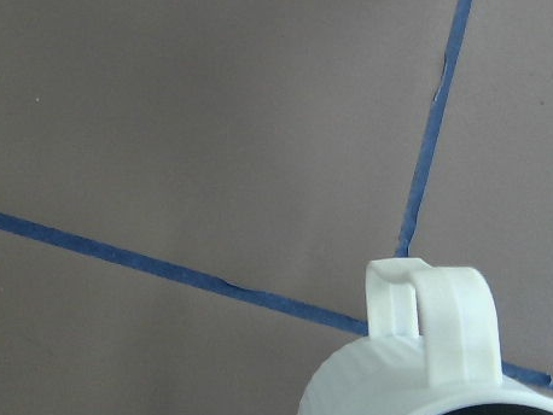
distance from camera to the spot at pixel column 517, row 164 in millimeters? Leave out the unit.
395
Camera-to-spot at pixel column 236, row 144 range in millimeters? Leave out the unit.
368
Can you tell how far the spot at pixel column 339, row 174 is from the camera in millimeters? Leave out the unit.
377
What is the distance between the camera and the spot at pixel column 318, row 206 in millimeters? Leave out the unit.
373
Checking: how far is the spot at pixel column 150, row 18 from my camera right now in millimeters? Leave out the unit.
366
